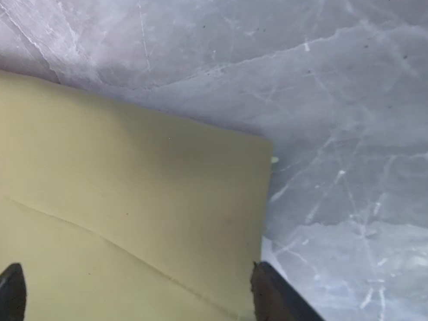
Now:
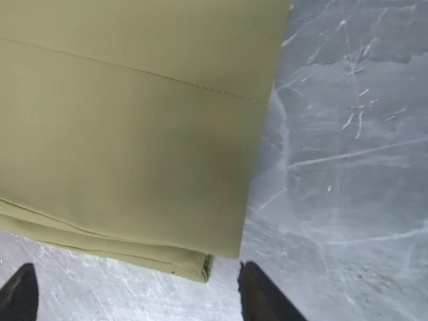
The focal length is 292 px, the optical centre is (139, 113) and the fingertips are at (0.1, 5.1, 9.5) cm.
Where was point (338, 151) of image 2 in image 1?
out of view
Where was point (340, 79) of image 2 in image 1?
[349, 244]
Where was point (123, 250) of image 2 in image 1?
out of view
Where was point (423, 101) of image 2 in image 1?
out of view
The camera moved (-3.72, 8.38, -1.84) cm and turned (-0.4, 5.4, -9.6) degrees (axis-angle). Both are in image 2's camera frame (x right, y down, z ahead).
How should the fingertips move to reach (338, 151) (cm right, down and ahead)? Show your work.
Same point in image 1: out of view, so can't triangulate
Depth by eye ≈ 15.2 cm
Right of the camera = (x - centre x) × depth / focal length = (338 - 139) × 15.2 / 292 = 10.4 cm
Down from the camera = (y - centre y) × depth / focal length = (151 - 113) × 15.2 / 292 = 2.0 cm
From the fingertips = (right, down, depth) - fingertips = (10.4, 2.0, 15.2) - (0.1, 5.1, 9.5) = (10.3, -3.1, 5.7) cm
Between the fingers? no
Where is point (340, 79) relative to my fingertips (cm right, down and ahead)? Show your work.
Same point in image 1: (349, 244)
Lens distortion: small
Corrected for the turn = (349, 244) rotated by (0.4, -5.4, 9.6) degrees = (287, 263)
Disparity in y = 263 - 79 = 184 px
Pixels from centre = 263 - 113 = 150 px
Depth = (focal length × move down - pixels from centre × move ahead) / disparity = (292 × 8.38 - 150 × (-1.84)) / 184 = (2446.96 - (-276)) / 184 = 2722.96 / 184 = 14.8 cm
Right of the camera = (x - centre x) × depth / focal length = (340 - 139) × 14.8 / 292 = 10.2 cm
Down from the camera = (y - centre y) × depth / focal length = (79 - 113) × 14.8 / 292 = -1.7 cm
From the fingertips = (right, down, depth) - fingertips = (10.2, -1.7, 14.8) - (0.1, 5.1, 9.5) = (10.1, -6.8, 5.3) cm
Between the fingers? no
